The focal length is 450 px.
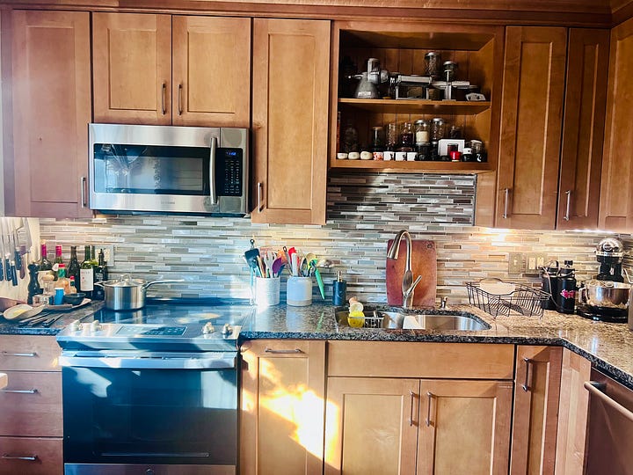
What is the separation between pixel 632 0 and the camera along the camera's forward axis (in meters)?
1.95

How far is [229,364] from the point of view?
71.5 inches

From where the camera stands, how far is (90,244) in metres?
2.42

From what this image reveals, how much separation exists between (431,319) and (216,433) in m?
1.18

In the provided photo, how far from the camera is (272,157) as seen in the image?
2.12 m

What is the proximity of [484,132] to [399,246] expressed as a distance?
729 millimetres

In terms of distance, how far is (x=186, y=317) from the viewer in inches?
84.0

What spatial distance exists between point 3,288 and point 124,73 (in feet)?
3.84

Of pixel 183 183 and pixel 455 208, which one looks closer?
pixel 183 183

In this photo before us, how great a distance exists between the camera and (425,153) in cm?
227

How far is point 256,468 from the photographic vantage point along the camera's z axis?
6.26 ft

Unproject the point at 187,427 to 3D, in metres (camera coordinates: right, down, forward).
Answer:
(-0.54, 0.79, 1.85)

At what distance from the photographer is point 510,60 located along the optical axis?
2.12m

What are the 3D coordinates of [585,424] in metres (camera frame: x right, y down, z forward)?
(1.02, 0.71, 1.69)

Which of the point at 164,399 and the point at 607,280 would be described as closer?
the point at 164,399

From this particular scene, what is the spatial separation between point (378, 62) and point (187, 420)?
1.86m

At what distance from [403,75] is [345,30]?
37cm

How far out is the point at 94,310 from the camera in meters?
2.18

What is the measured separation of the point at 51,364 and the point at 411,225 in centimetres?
184

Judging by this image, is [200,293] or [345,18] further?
[200,293]

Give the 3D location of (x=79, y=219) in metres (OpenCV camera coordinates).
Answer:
(-1.28, -0.10, 2.41)
